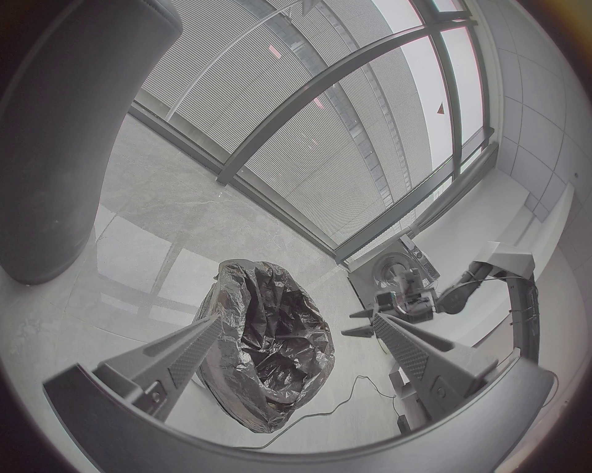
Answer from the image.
how far away is the surface at (410, 138) from the camera in this shot Answer: 3.3 ft
Estimate depth: the surface at (345, 204). Answer: 4.4 ft
Which is closer to the camera if you compare the surface at (383, 152) and the surface at (340, 257)? Answer: The surface at (383, 152)
Looking at this photo, would you say the surface at (345, 296) is nearer to the camera than the surface at (216, 117)? Answer yes or no. Answer: No
